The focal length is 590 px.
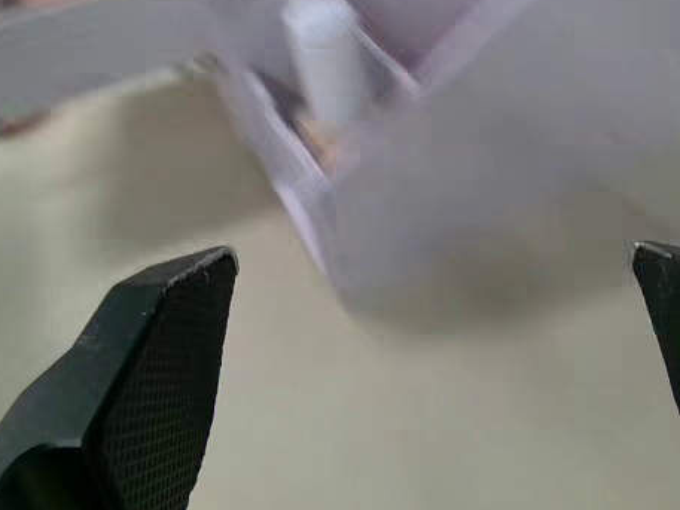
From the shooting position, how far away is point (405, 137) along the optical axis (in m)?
0.212

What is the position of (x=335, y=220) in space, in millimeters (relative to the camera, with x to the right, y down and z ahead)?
(-1, -14, 227)

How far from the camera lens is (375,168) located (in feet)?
0.712

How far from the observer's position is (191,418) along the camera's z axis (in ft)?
0.262

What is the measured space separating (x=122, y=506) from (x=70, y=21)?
0.845 ft

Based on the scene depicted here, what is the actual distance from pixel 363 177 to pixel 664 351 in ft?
0.465

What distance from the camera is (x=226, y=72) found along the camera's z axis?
0.287 m

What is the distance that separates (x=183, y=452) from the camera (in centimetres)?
7.8

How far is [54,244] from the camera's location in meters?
0.322

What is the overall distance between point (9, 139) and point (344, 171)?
0.296 meters

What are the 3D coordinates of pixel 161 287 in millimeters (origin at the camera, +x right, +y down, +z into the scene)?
(-22, 4, 74)

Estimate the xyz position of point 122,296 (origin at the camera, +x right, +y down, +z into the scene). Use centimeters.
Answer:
(-2.6, 0.5, 7.3)

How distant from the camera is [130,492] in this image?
2.54 inches

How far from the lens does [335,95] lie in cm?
20.6

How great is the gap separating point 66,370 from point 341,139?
0.538 feet

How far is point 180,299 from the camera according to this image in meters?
0.077
